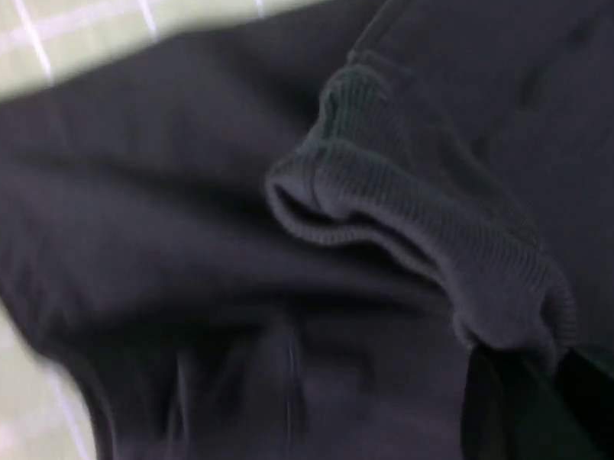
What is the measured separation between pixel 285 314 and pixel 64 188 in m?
0.10

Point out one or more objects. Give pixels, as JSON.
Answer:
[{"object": "ribbed cuff", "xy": [416, 219]}]

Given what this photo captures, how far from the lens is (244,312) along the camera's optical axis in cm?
28.7

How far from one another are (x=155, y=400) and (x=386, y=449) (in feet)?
0.32

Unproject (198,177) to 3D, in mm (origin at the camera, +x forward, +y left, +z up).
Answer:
(288, 46, 22)

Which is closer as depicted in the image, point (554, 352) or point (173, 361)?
point (554, 352)

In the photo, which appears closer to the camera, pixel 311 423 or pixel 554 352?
pixel 554 352

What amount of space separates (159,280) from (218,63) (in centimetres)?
9.5

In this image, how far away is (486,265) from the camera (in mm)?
113

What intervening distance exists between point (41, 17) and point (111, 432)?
17.0 cm

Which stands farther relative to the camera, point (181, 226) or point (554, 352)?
point (181, 226)

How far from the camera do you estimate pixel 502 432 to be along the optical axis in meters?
0.10

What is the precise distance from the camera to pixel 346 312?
29.1 cm

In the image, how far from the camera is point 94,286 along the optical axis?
0.28 m

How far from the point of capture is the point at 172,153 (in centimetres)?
28.8

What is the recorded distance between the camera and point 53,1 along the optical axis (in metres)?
0.28

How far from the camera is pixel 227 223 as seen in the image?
0.928 feet

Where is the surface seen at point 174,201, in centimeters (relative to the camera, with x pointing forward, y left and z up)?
(28.2, 5.5, 1.2)
